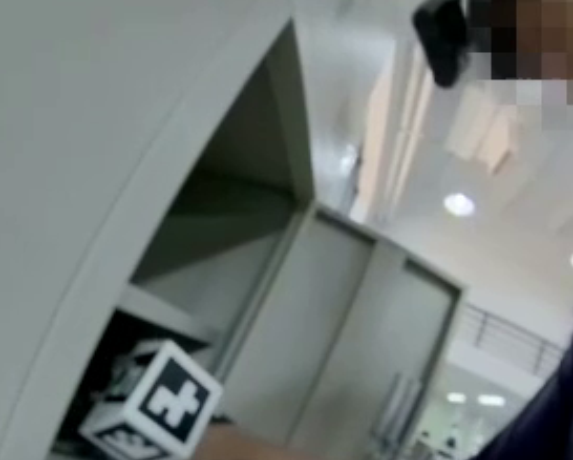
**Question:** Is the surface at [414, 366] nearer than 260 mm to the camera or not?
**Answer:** no

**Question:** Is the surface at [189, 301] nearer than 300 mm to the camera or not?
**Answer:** no

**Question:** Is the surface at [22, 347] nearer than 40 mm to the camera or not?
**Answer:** no

